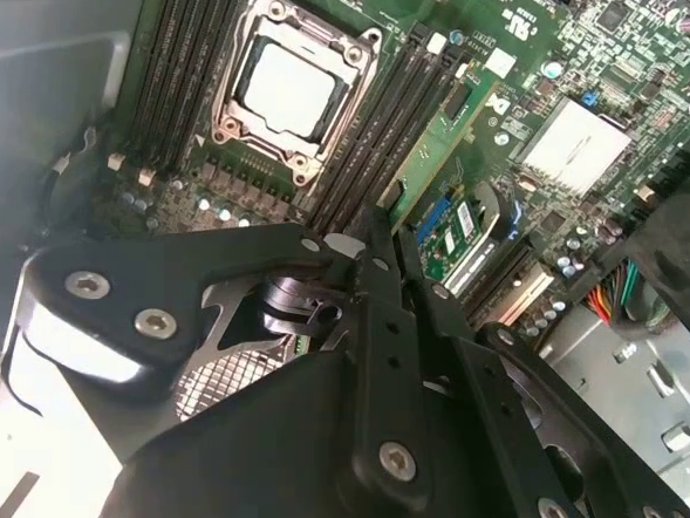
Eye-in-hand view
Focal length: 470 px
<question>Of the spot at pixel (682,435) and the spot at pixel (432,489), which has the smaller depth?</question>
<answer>The spot at pixel (432,489).</answer>
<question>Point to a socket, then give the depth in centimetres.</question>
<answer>(287,86), 26.0 centimeters</answer>
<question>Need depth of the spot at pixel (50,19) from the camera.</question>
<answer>Approximately 19.2 centimeters.</answer>
